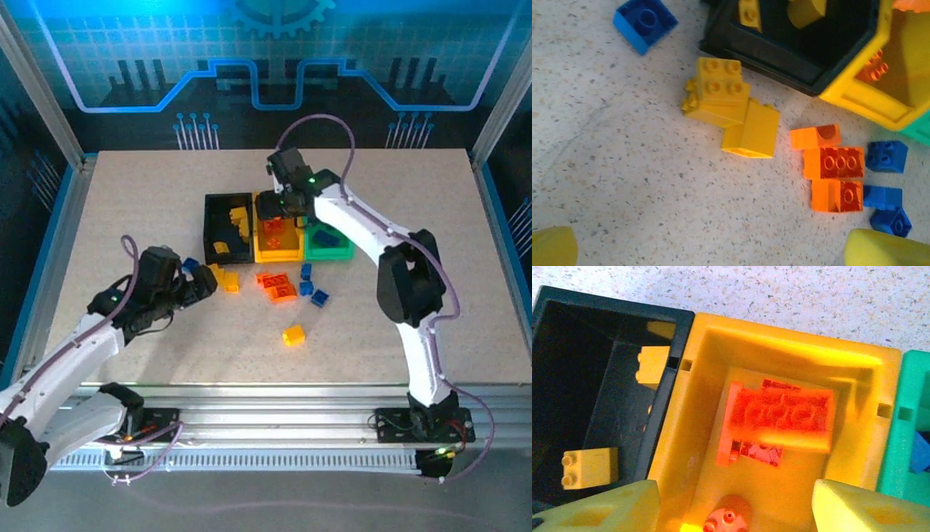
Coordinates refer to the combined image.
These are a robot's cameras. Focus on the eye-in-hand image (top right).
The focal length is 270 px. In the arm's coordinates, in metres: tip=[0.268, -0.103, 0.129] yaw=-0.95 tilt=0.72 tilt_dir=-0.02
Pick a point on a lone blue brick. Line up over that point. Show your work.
Lone blue brick: pixel (644, 20)
Spot straight below the gripper: (634, 199)
Gap right in the picture ≈ 0.000 m
Gap up in the picture ≈ 0.128 m
Picture right, in the arm's axes = (cos(yaw), sin(yaw)) = (cos(-0.95), sin(-0.95)) = (0.582, -0.813)
Picture up, in the arm's axes = (-sin(yaw), cos(yaw)) = (0.813, 0.582)
Move = gap right · picture right + gap up · picture up = 0.000 · (0.582, -0.813) + 0.128 · (0.813, 0.582) = (0.104, 0.074) m
Target = tip + move = (0.268, -0.103) + (0.104, 0.074) = (0.372, -0.029) m
Length of the move = √(0.104² + 0.074²) = 0.128 m
Lined up already (within 0.02 m)? 0.128 ≥ 0.02, so no
